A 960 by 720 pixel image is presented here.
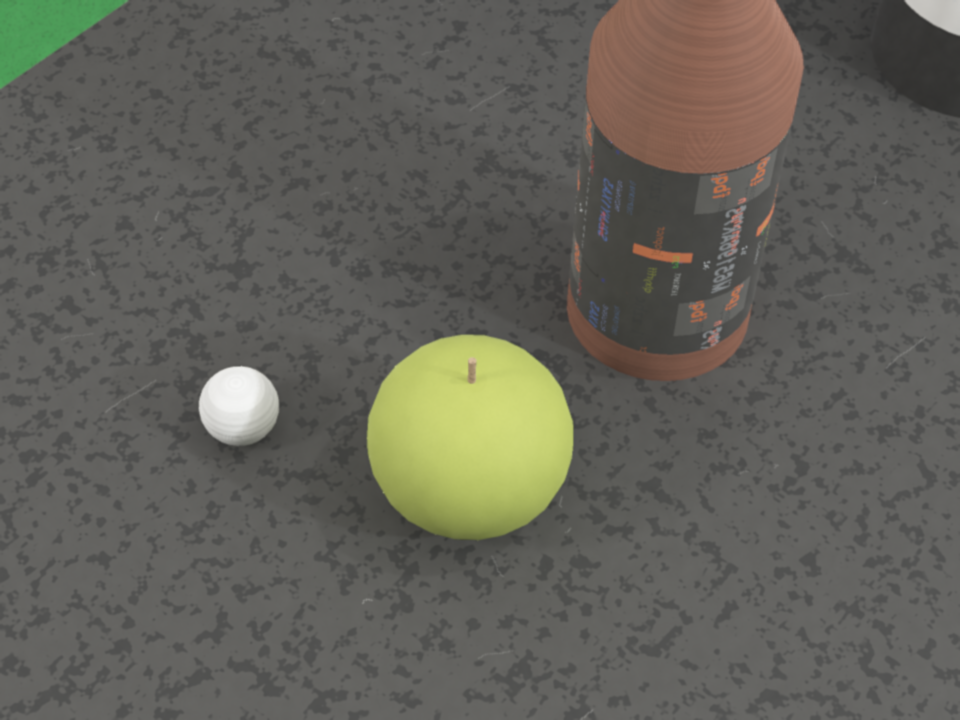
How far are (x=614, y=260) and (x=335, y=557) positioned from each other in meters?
0.132

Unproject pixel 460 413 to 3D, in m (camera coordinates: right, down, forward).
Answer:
(-0.006, 0.016, 0.551)

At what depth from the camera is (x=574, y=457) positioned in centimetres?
61.3

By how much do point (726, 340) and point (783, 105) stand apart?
109mm

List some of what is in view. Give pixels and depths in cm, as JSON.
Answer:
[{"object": "ball", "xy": [239, 406], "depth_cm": 59.4}]

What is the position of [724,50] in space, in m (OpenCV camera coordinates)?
(0.070, -0.089, 0.527)

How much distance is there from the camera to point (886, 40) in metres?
0.717

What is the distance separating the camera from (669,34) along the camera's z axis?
528mm

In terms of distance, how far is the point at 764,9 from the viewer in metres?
0.531

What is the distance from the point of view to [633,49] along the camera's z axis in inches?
21.14

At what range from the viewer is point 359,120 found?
70.7 cm

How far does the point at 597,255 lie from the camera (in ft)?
1.969

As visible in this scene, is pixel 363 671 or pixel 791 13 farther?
pixel 791 13

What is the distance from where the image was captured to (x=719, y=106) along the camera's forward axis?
534mm

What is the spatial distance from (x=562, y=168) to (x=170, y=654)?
0.798ft

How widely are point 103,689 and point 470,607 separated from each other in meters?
0.116

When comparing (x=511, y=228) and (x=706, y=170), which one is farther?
(x=511, y=228)

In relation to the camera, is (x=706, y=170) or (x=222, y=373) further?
(x=222, y=373)
